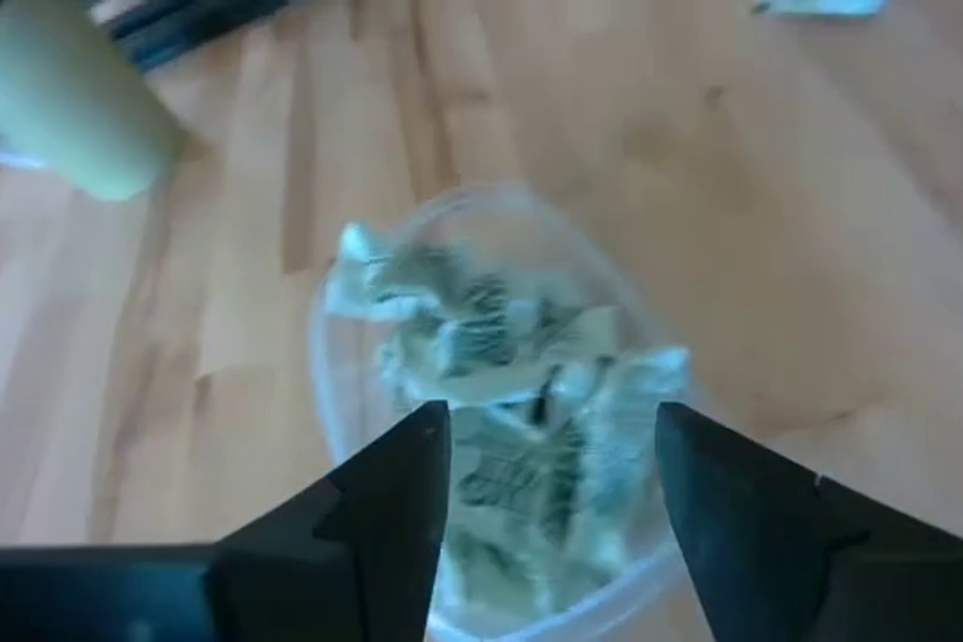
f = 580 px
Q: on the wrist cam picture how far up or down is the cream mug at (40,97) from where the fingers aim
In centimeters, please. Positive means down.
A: -6.7
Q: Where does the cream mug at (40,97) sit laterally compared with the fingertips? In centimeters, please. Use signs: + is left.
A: 26.2
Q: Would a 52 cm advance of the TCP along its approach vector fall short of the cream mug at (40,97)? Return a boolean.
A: False
